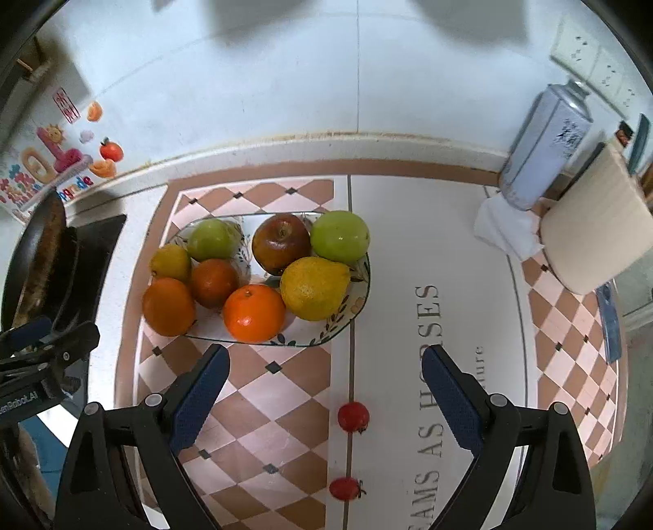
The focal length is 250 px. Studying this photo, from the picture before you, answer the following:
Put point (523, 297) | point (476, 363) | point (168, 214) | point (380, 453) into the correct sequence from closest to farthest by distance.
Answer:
1. point (380, 453)
2. point (476, 363)
3. point (523, 297)
4. point (168, 214)

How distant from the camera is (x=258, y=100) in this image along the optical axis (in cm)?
26.9

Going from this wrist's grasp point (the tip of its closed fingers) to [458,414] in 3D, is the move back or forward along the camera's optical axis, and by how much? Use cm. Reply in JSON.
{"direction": "back", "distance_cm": 5.7}

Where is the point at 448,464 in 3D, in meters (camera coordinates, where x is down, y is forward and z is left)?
(0.206, 0.194, -0.136)

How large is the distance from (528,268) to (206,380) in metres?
0.390

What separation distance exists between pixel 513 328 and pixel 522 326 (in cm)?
1.8

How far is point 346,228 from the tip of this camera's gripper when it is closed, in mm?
131

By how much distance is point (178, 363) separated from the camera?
10.20 inches

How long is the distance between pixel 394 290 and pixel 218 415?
24.7 cm

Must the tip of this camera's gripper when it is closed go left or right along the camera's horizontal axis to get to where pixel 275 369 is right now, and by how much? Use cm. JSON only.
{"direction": "left", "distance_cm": 5.3}

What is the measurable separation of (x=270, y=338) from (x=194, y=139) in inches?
13.02

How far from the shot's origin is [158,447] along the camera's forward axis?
46mm

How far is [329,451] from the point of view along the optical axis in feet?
0.704

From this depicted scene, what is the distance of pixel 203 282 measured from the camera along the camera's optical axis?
0.238m

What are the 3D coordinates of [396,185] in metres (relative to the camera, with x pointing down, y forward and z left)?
(-0.133, 0.338, -0.104)

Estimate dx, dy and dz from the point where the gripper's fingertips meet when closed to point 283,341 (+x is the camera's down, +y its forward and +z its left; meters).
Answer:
(0.026, 0.109, 0.042)

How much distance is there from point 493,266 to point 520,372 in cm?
14.3

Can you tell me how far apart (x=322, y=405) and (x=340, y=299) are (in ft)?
0.369

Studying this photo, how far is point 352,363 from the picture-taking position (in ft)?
0.822

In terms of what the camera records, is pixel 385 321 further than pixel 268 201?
No

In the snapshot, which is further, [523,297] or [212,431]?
[523,297]

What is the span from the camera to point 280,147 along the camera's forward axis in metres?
0.339

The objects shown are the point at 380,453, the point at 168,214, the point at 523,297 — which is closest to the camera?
the point at 380,453

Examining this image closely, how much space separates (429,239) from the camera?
0.300 meters

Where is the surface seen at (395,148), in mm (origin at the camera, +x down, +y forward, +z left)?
(-194, 334, -107)

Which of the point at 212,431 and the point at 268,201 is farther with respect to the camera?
the point at 268,201

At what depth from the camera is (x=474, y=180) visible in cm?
33.7
